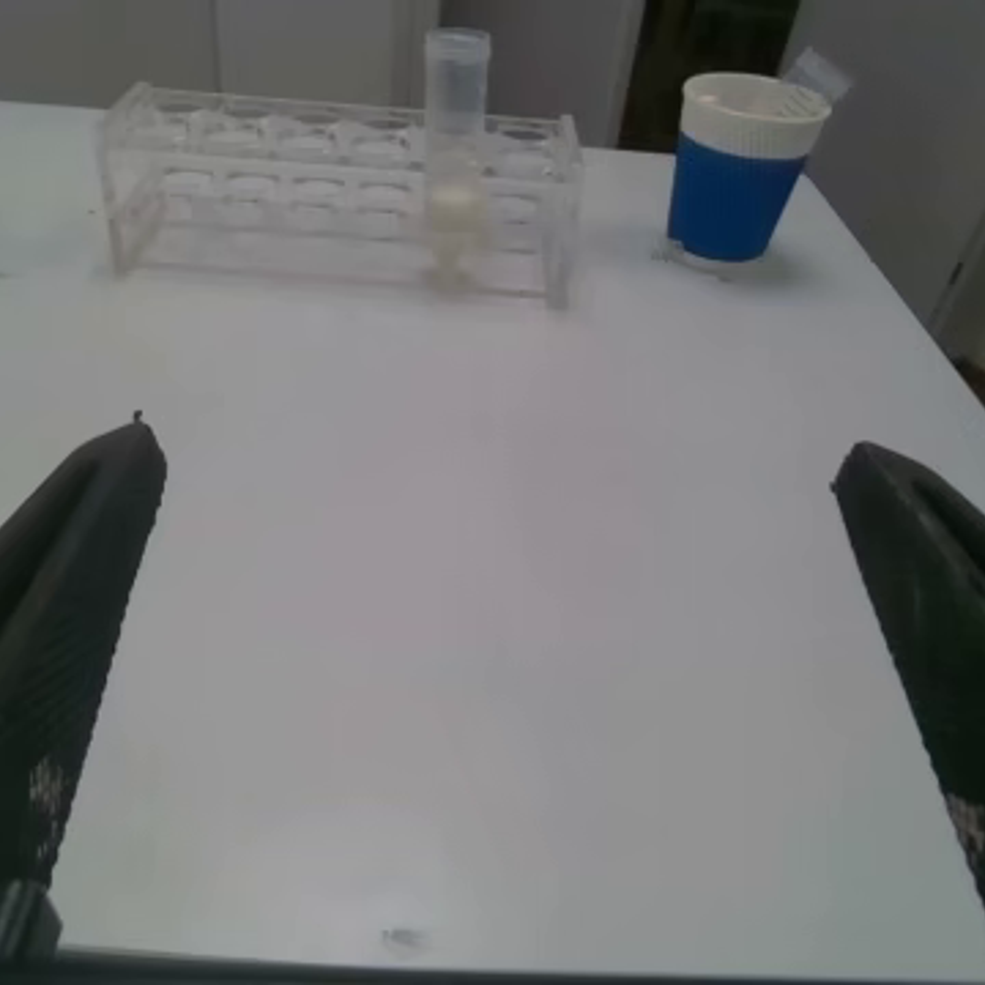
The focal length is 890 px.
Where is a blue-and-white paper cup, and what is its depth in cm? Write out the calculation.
Pixel: (751, 113)
Edges: (737, 262), (760, 77)
Size in pixels = √((760 − 737)² + (262 − 77)²) = 186 px
Actual size ≈ 10.1 cm
Depth = focal length × actual size / size in pixels = 890 × 10.1 / 186 = 48.3 cm
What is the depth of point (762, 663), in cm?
29.5
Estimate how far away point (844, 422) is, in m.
0.40
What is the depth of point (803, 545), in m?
0.34
